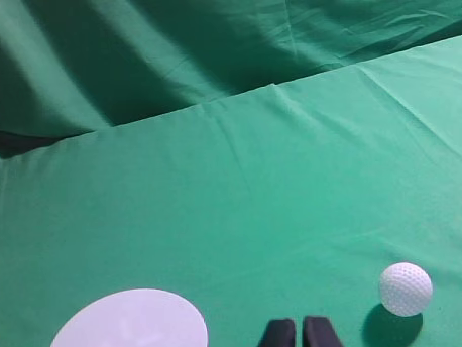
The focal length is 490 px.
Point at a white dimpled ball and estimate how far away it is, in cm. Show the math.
Location: (405, 284)
Edges: (406, 262), (406, 316)
Size in the image = 316 - 262 = 54 px
Physical size: about 4.0 cm
Distance from the camera = focal length * physical size / size in the image = 490 * 4.0 / 54 = 36.3 cm
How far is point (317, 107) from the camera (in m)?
0.681
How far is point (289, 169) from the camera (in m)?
0.570
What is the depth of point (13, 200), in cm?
59.7
